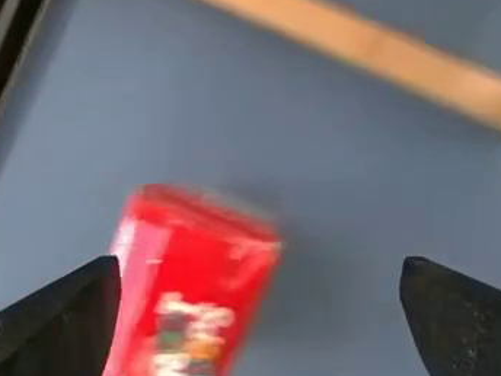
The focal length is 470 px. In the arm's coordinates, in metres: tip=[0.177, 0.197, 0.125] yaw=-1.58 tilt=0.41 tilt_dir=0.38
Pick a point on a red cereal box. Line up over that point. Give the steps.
Red cereal box: at (197, 249)
Going straight down, the gripper lands at: (269, 265)
Gap right in the picture ≈ -0.020 m
Gap up in the picture ≈ 0.005 m
Picture right, in the arm's axes = (cos(yaw), sin(yaw)) = (cos(-1.58), sin(-1.58)) = (-0.009, -1.000)
Picture up, in the arm's axes = (-sin(yaw), cos(yaw)) = (1.000, -0.009)
Move = gap right × picture right + gap up × picture up = -0.020 × (-0.009, -1.000) + 0.005 × (1.000, -0.009) = (0.005, 0.020) m
New position = tip + move = (0.177, 0.197) + (0.005, 0.020) = (0.182, 0.217) m
Length of the move = √(0.005² + 0.020²) = 0.021 m
Already lined up (within 0.02 m)? 0.021 ≥ 0.02, so no
